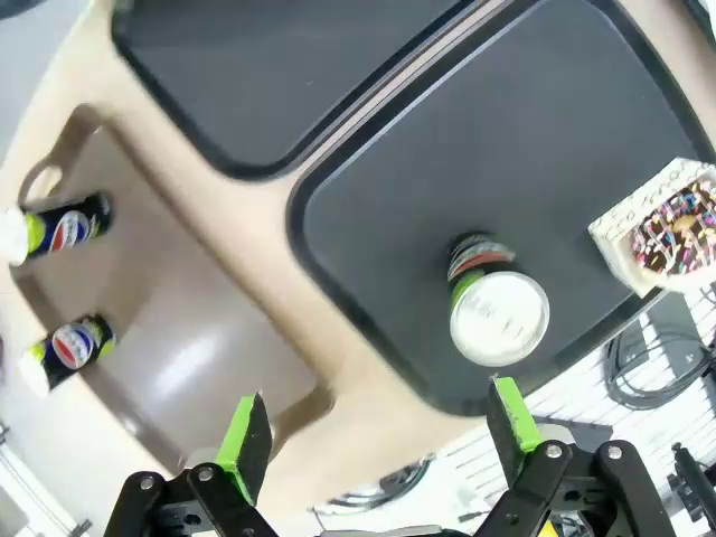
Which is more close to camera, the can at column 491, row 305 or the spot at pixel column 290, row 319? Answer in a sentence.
The can at column 491, row 305 is the nearer one.
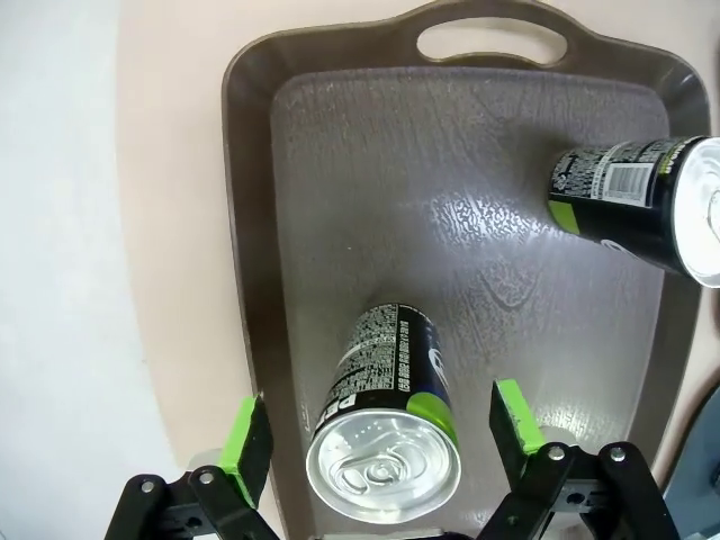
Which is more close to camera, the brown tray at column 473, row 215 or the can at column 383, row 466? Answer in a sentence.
The can is the nearer one.
